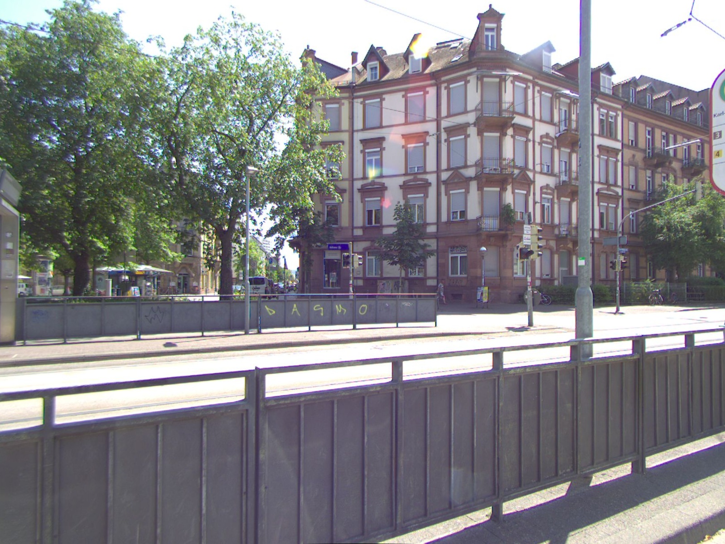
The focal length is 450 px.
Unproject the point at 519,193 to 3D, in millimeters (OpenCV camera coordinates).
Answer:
(10993, -5238, 31252)

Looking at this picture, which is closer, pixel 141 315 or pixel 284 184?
pixel 141 315

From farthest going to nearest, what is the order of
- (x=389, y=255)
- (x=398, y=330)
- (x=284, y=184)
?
(x=389, y=255), (x=284, y=184), (x=398, y=330)

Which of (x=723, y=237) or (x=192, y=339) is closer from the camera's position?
(x=192, y=339)

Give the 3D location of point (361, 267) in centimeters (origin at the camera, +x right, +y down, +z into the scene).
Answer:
(-9, -30, 3402)

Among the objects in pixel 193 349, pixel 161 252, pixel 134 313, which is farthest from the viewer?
pixel 161 252

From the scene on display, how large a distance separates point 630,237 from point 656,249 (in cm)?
381

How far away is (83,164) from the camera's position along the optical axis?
1773 cm

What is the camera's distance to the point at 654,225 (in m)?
35.5

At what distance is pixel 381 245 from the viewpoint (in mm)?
33549

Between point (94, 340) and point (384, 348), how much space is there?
6152 millimetres

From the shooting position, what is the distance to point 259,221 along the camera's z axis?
1997cm

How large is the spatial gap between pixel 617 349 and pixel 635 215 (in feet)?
113

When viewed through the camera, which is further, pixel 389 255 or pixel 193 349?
pixel 389 255

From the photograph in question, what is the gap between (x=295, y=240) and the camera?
35.8 meters

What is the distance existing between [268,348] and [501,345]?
5252mm

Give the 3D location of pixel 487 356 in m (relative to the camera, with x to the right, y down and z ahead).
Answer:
(2.44, 1.58, 8.71)

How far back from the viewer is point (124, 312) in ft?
33.5

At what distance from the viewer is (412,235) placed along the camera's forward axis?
28815 millimetres

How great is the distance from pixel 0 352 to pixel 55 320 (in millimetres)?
1673

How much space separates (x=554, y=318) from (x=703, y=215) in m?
25.8

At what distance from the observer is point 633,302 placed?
28615 millimetres

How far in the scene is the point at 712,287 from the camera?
34.5 meters
